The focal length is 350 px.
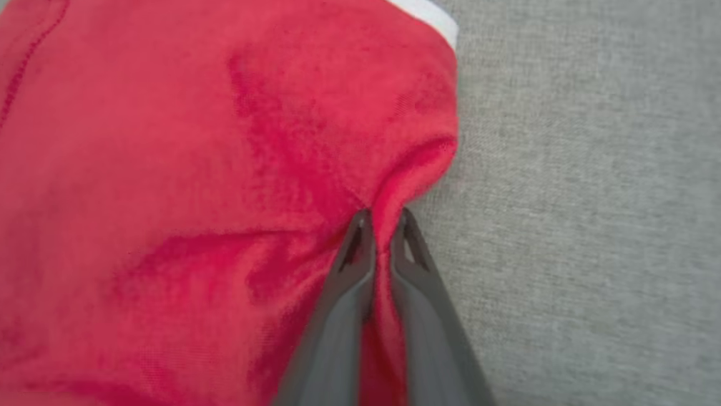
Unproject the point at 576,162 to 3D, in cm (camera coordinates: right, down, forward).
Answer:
(6.9, -1.3, 11.0)

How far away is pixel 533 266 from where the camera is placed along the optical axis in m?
0.105

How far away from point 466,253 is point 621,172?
56 mm

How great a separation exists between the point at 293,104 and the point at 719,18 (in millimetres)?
156

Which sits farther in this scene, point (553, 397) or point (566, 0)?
point (566, 0)

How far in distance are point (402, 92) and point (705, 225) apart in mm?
100

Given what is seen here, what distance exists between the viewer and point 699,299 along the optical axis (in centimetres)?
9.6

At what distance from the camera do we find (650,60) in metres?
0.116

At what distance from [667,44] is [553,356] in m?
0.114

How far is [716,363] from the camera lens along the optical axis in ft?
0.302

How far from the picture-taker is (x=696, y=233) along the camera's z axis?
100mm

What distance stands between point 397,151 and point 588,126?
0.065 metres

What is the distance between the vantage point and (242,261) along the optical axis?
108 millimetres

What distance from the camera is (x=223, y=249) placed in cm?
11.1

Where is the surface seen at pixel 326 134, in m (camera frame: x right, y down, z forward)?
(-0.011, -0.022, 0.114)

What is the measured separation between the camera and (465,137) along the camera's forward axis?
118 mm

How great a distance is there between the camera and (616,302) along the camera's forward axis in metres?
0.100

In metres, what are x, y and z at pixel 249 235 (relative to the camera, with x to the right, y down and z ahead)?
(-0.035, 0.010, 0.113)

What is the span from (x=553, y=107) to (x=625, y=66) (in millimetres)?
30

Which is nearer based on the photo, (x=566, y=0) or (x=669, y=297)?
(x=669, y=297)
